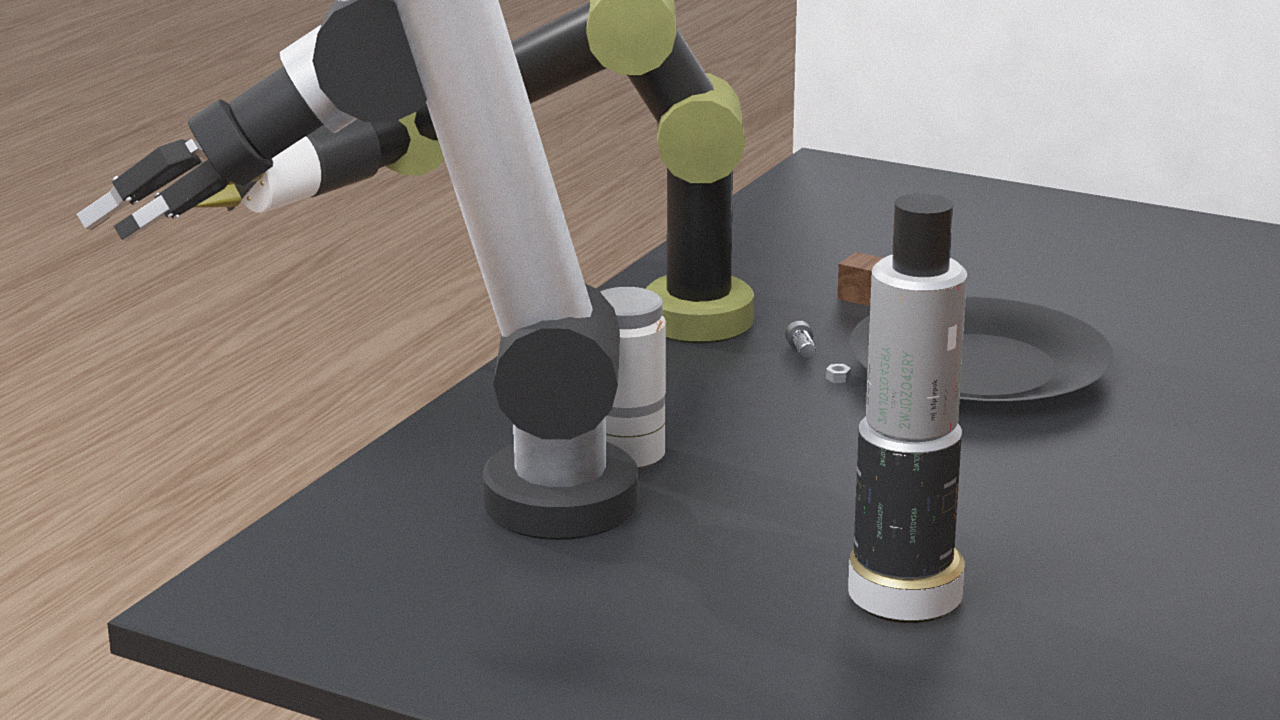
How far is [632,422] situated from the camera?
1.839 metres

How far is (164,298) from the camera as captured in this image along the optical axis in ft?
13.479

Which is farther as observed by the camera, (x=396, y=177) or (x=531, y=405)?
(x=396, y=177)

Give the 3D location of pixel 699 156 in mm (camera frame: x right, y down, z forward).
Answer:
(54, -186, 2038)

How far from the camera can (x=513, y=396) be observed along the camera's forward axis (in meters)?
1.712

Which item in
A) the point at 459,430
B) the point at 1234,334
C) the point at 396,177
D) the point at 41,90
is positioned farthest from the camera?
the point at 41,90

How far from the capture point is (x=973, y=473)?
1.858m

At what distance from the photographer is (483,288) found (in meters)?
4.149

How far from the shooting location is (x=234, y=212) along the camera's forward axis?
4.528m

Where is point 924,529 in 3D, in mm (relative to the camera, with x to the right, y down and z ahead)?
(204, 122, 1603)

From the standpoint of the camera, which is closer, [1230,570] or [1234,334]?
[1230,570]

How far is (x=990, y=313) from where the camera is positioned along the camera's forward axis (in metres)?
2.136

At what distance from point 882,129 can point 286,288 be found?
1.834 metres

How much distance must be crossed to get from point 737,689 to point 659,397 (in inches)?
14.04

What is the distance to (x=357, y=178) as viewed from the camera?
7.195 ft

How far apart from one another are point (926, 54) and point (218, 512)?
54.32 inches

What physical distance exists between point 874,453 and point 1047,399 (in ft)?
1.466
